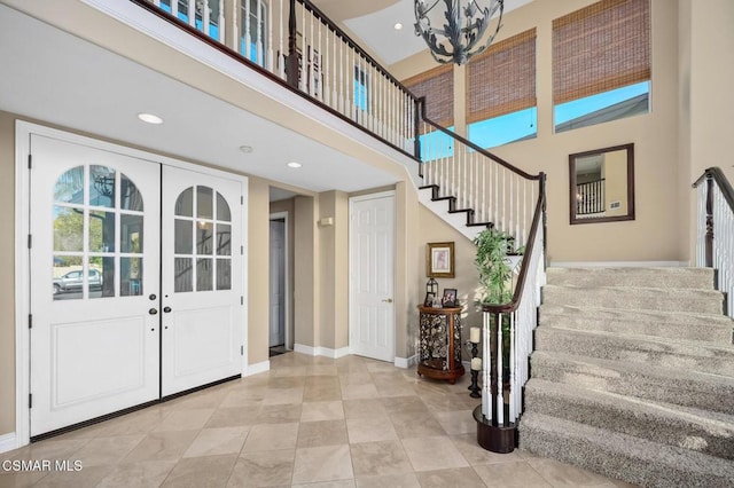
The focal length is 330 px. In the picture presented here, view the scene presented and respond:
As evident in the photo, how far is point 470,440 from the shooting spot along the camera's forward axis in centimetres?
262

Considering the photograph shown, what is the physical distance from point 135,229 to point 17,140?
41.5 inches

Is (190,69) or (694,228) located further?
(694,228)

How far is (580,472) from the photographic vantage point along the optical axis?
7.18ft

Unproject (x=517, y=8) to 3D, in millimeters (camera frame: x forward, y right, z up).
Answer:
(4953, 2263, 3536)

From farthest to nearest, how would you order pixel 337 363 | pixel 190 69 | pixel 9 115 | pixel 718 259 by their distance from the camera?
pixel 337 363, pixel 718 259, pixel 9 115, pixel 190 69

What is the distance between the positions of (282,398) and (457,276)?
2.60m

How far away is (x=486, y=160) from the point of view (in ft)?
14.5

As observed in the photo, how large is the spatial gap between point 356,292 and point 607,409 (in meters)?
3.41

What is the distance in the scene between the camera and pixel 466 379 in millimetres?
4051

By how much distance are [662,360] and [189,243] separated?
177 inches

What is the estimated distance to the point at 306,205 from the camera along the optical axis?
5250mm

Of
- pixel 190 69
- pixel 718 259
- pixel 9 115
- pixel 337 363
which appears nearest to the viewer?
pixel 190 69

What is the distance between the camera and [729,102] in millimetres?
3328

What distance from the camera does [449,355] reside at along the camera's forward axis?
3.94 m

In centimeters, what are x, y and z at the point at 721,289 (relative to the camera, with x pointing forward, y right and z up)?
(294, 316, -40)

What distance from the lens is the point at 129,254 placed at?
3197 millimetres

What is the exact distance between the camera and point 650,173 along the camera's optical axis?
13.0 feet

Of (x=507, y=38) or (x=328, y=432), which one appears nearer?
(x=328, y=432)

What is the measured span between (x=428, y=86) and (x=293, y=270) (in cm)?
405

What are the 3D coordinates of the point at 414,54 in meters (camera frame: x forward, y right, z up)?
(6.03, 0.87, 3.47)

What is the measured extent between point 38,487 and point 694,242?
588 centimetres

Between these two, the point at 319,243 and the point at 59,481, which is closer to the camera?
the point at 59,481
